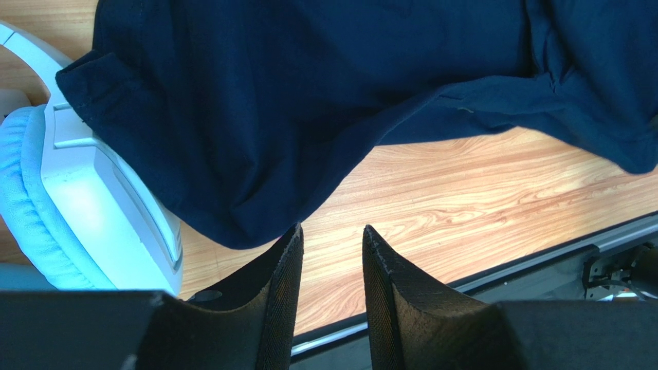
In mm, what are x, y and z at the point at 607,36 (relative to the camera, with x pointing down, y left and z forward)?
(-138, -249, 300)

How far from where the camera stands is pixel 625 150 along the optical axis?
34.9 centimetres

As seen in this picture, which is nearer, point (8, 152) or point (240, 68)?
point (8, 152)

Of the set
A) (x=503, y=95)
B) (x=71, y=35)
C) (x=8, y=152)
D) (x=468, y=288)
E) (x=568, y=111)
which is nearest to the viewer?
(x=8, y=152)

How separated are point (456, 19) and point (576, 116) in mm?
157

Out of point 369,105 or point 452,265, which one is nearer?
point 369,105

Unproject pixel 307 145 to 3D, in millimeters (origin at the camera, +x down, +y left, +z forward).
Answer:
(-33, 20, 253)

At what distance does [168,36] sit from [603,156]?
0.432 metres

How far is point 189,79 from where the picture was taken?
0.710 ft

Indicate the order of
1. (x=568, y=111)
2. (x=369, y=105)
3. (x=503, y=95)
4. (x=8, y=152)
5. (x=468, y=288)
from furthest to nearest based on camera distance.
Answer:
(x=468, y=288), (x=568, y=111), (x=503, y=95), (x=369, y=105), (x=8, y=152)

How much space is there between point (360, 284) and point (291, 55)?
0.696ft

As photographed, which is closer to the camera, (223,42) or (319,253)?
(223,42)

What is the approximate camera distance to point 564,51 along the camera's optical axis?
1.016 feet

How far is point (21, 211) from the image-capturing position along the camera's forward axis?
5.18 inches

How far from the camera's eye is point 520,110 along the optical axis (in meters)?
0.300

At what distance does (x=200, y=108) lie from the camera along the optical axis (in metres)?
0.221

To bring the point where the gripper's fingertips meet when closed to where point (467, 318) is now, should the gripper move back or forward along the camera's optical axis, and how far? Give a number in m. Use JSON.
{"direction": "back", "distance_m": 0.111}

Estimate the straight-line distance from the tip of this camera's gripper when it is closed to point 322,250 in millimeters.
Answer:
151

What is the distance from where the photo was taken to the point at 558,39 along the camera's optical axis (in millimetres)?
306

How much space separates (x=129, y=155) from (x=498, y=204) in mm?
338

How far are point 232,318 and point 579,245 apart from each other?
1.678 ft

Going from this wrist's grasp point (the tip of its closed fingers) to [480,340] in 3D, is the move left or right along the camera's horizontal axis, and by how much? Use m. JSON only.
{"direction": "right", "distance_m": 0.016}

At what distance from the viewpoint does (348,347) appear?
1.098 ft

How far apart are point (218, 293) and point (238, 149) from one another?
16.7 centimetres

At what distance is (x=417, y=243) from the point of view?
331 millimetres

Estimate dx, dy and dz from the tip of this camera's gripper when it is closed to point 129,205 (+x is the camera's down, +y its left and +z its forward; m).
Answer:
(-0.011, 0.094, 0.005)

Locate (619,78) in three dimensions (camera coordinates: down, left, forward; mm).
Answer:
(-103, -268, 309)
